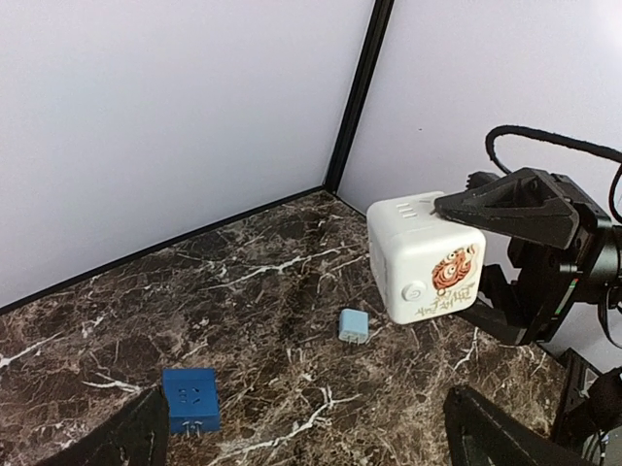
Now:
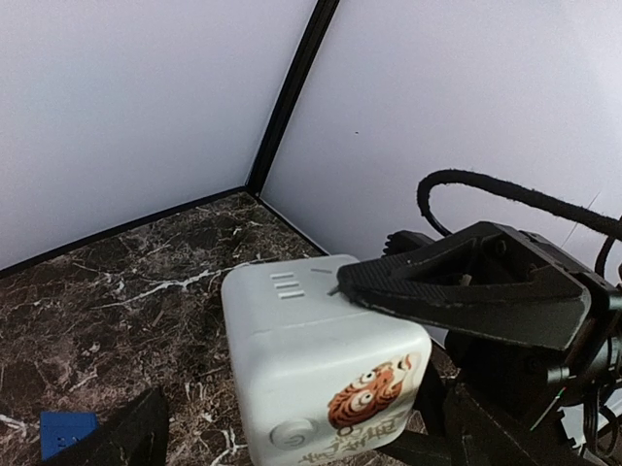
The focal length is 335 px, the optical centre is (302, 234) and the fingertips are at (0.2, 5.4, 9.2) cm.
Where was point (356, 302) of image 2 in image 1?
[444, 217]
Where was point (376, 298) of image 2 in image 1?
[455, 214]
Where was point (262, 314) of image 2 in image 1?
[396, 225]
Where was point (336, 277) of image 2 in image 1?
[433, 204]
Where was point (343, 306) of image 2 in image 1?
[438, 219]
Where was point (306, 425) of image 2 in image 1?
[421, 284]
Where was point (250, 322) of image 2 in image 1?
[390, 230]
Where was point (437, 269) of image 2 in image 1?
[492, 199]
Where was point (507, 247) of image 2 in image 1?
[538, 185]
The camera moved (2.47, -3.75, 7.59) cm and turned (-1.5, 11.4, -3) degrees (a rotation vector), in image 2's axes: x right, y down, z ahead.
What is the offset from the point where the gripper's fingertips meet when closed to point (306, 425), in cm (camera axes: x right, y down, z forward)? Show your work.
Same point in image 1: (421, 284)
Lens distortion: too large to triangulate
Depth by eye ~ 8.4 cm
Right of the camera ~ 0.1 cm
Down from the camera ~ 5.4 cm
Offset = (right, down, depth) - fingertips = (0.1, 5.4, 8.4) - (0.2, 5.4, 9.2) = (-0.1, 0.0, -0.8) cm
Would the fingertips close on that exact spot? yes
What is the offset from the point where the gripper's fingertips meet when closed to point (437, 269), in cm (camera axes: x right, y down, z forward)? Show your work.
Same point in image 1: (492, 199)
Lens distortion: too large to triangulate
Depth by eye ~ 12.0 cm
Right of the camera ~ 5.1 cm
Down from the camera ~ 1.3 cm
Offset = (right, down, depth) - fingertips = (5.1, 1.3, 12.0) - (0.2, 5.4, 9.2) = (4.9, -4.1, 2.8) cm
Would the fingertips close on that exact spot? no
